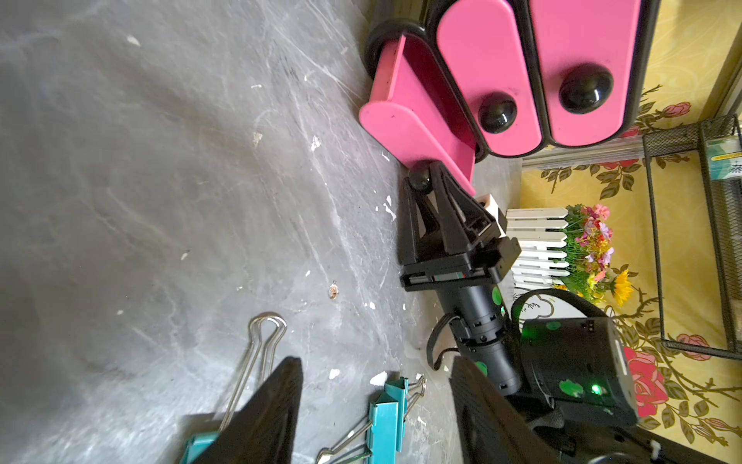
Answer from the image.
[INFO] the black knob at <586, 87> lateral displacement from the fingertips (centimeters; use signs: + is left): -15
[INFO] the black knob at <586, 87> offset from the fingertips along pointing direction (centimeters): 14
